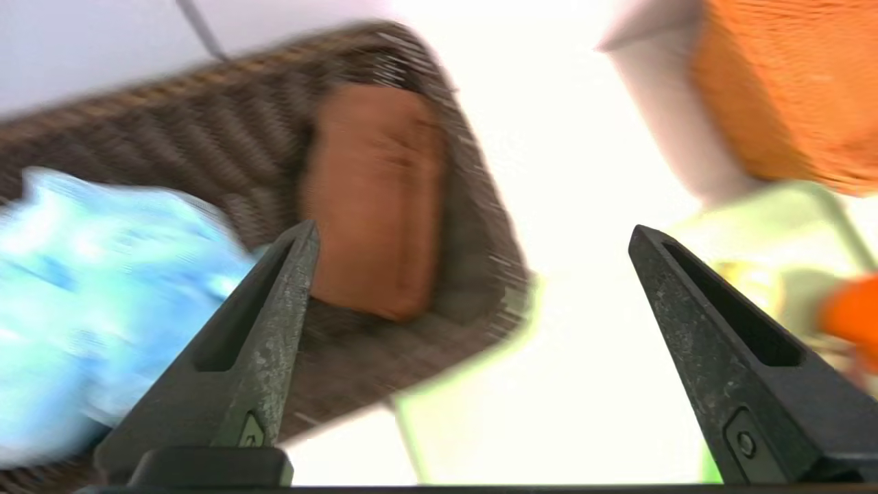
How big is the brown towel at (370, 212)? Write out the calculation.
Real span ≈ 12.5 cm
Edges: (363, 311), (381, 87)
Span in pixels = √((381 - 363)² + (311 - 87)²) = 225 px
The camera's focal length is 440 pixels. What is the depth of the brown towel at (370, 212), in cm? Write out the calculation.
Depth = focal length · real span / span in pixels = 440 · 12.5 / 225 = 24.4 cm
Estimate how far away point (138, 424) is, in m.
0.064
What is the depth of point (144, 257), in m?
0.207
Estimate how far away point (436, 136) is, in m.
0.245
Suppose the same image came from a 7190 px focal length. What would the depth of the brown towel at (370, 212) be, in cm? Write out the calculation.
Depth = focal length · real span / span in pixels = 7190 · 12.5 / 225 = 399.4 cm
